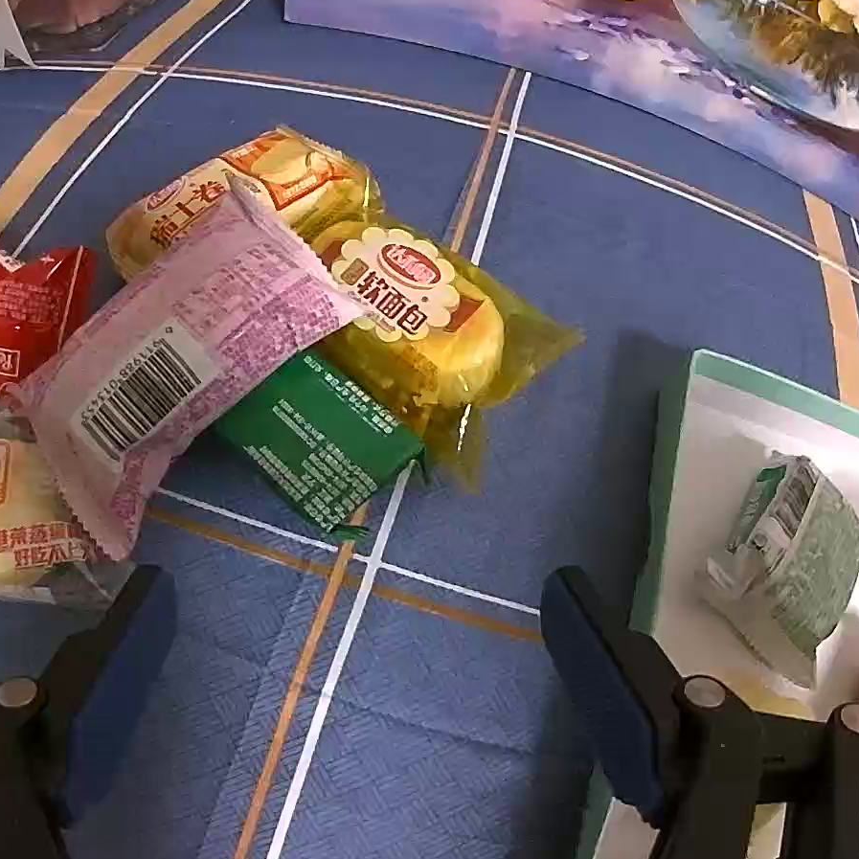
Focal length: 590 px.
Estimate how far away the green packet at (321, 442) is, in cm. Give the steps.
Real size ≈ 4.0 cm
Edge pixels: (278, 491), (366, 393)
Size in the image = sqrt((366 - 278)^2 + (491 - 393)^2) = 132 px
Distance = focal length * real size / size in the image = 590 * 4.0 / 132 = 17.9 cm
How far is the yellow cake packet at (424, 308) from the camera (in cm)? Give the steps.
Real size ≈ 5.2 cm
Edge pixels: (369, 392), (460, 256)
Size in the image = sqrt((460 - 369)^2 + (392 - 256)^2) = 164 px
Distance = focal length * real size / size in the image = 590 * 5.2 / 164 = 18.7 cm
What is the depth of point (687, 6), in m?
0.23
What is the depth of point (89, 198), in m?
0.25
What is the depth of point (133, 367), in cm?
14.4
